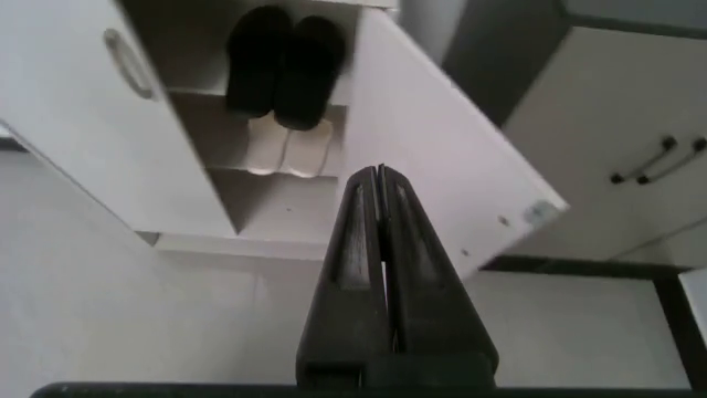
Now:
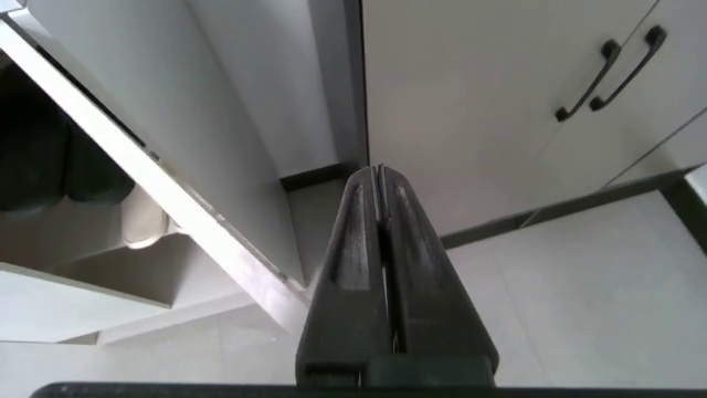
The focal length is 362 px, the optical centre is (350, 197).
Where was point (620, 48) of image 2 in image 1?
[677, 145]
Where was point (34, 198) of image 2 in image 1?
[257, 108]
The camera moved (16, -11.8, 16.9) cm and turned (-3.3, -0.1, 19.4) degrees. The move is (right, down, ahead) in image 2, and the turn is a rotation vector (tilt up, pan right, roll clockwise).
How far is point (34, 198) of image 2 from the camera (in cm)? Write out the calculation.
Match in image 1: (257, 108)
Lens distortion: small
Without the rotation = (257, 108) rotated by (3.3, 0.1, -19.4) degrees = (228, 123)
Shift in x = 228 - 34 = 194 px
Pixels from centre = 228 - 350 = -122 px
Depth = (focal length * move right - pixels from centre * move ahead) / shift = (362 * 16 - (-122) * 16.9) / 194 = (5792 - (-2061.8)) / 194 = 7853.8 / 194 = 40.5 cm
